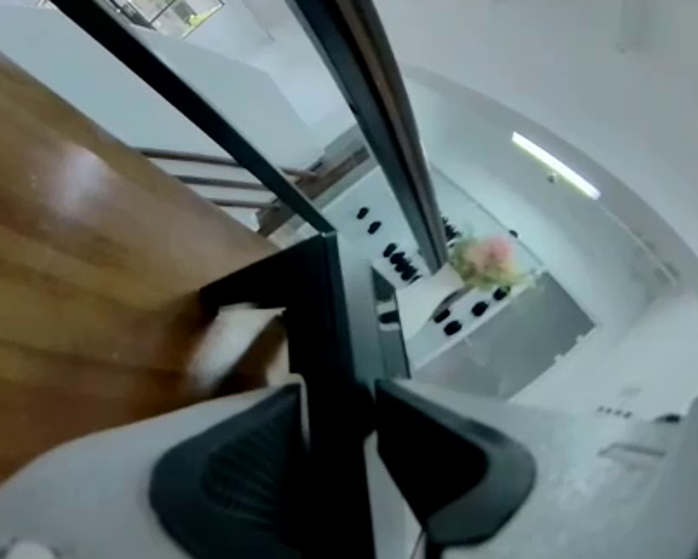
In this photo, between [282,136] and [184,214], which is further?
[282,136]

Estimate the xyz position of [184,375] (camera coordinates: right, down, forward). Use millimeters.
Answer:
(-87, 54, 124)

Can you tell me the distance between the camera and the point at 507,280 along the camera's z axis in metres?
0.45

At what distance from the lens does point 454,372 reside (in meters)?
3.04

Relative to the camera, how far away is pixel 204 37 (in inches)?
138.64

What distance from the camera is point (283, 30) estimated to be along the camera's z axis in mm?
3842

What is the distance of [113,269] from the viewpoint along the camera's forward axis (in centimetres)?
10.7

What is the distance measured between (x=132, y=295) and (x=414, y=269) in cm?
361.8

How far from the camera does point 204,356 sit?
0.14 metres

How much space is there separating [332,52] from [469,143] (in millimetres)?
4179

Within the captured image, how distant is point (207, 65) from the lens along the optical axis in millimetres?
1158

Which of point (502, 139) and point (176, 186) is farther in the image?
point (502, 139)

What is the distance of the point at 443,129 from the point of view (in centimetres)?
370.4

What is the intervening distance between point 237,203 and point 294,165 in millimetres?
580

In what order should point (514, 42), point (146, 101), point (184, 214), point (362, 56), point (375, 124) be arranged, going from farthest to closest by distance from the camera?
1. point (514, 42)
2. point (146, 101)
3. point (375, 124)
4. point (362, 56)
5. point (184, 214)

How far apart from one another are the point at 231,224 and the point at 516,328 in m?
3.43

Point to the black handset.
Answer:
[320,334]

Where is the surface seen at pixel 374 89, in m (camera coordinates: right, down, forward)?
(0.038, -0.255, 0.303)
